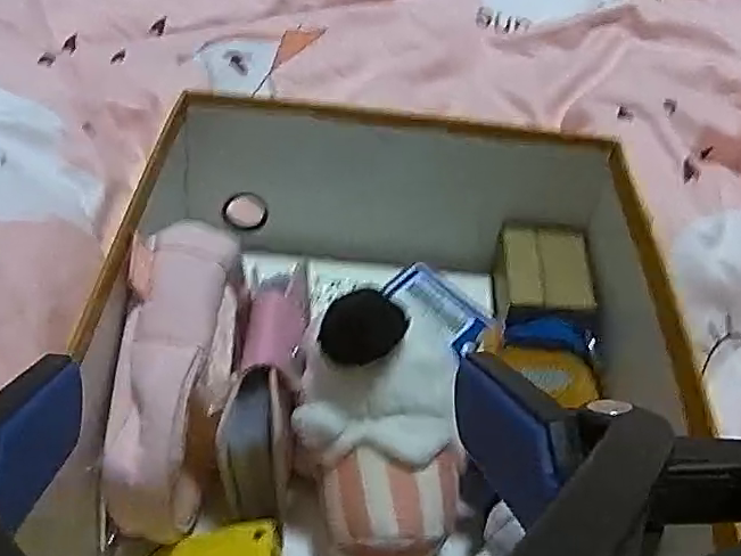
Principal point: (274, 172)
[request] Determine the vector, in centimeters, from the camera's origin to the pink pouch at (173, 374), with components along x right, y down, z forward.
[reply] (-3.4, 7.1, 29.8)
